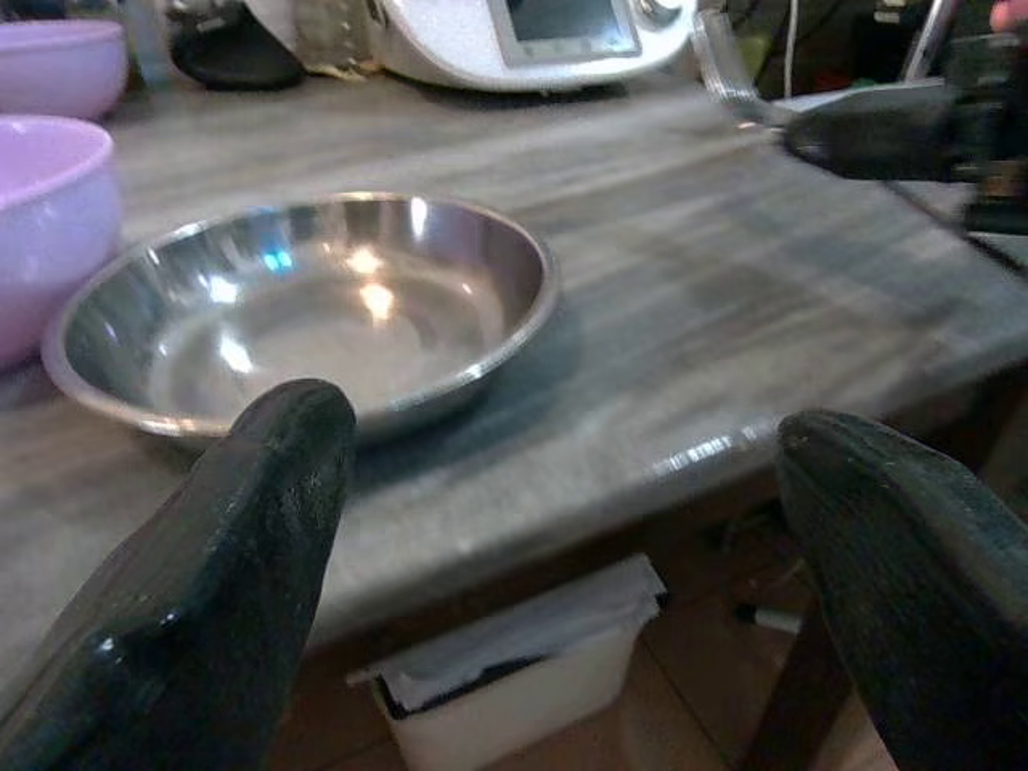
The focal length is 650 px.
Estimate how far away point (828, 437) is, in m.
0.088
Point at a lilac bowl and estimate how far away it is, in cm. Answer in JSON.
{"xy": [58, 185], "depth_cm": 19.8}
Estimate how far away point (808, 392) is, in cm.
21.1
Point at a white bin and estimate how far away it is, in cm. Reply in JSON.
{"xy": [469, 697], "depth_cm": 66.6}
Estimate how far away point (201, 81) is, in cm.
58.6
